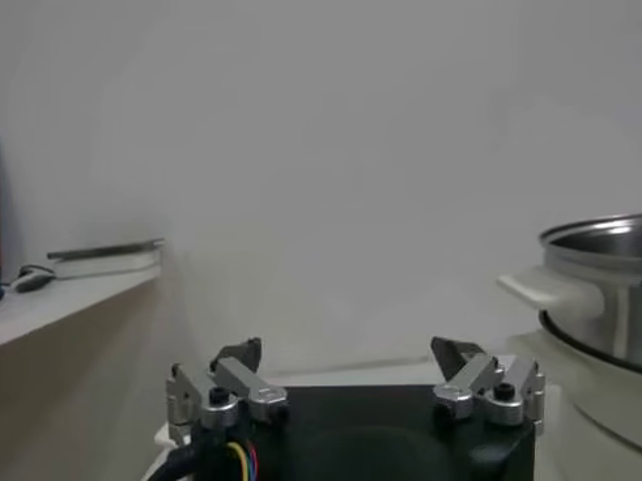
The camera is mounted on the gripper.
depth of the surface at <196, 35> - 65 cm
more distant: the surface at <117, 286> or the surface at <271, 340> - the surface at <271, 340>
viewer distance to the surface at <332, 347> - 70 cm
